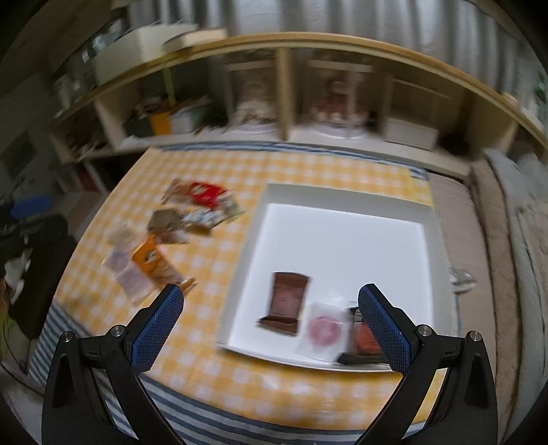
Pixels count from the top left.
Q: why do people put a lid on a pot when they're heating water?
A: a lid keeps the heat in so the water boils faster.
Q: How far from the camera would you say the dark red-brown packet @ (363, 343) is in centimetres?
A: 21.0 centimeters
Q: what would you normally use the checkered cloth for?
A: covering a table
Q: Give the depth of the point at (305, 71) relative to the camera. In centimetres, please.
A: 47.2 centimeters
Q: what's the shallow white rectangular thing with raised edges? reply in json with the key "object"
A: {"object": "tray"}
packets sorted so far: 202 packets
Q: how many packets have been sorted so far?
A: 202 packets have been sorted so far.
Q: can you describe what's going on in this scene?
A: a gripper with two black fingers and blue pads is held over a table with a yellow and white checkered cloth. some small packets lie in a loose group on the left, and a few more are inside a white container on the right. behind the table there's a curved wooden shelf with various things on it.
Q: In this picture, how far from the camera is the white tray @ (343, 194) in centimetres?
A: 34.6 centimeters
